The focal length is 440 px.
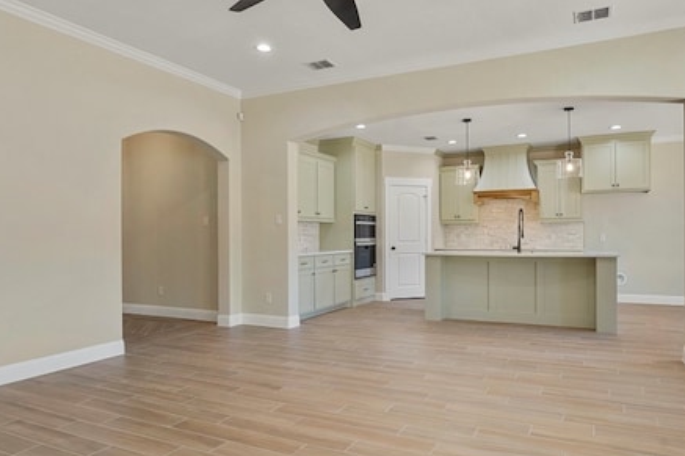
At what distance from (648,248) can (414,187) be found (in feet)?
13.7

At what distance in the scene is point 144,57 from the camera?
4691mm

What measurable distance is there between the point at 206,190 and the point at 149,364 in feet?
8.96

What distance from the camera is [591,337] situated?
4649mm

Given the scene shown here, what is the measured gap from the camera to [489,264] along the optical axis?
5637 mm

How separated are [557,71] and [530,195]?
13.9 ft

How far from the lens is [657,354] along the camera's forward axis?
3899 millimetres

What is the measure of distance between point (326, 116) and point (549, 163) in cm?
453

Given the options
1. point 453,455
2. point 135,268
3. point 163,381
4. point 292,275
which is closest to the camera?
point 453,455

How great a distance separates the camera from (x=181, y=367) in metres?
3.97

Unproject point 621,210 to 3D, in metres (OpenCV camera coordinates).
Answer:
(4.86, -0.30, 7.26)

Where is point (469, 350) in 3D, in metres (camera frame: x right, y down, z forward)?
(1.27, 1.21, 4.25)

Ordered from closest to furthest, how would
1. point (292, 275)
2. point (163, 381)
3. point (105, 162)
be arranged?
point (163, 381), point (105, 162), point (292, 275)

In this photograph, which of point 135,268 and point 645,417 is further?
point 135,268

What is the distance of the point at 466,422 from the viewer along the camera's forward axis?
2593 mm

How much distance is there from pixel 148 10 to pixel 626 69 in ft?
13.5

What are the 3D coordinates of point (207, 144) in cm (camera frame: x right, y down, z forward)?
(-157, -98, 543)

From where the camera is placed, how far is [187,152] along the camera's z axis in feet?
21.0

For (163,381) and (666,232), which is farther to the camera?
(666,232)

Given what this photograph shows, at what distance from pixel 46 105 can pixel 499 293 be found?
5156 millimetres

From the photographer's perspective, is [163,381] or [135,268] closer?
[163,381]

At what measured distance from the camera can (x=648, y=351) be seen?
402 centimetres

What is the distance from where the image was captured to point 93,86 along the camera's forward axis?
4314 mm
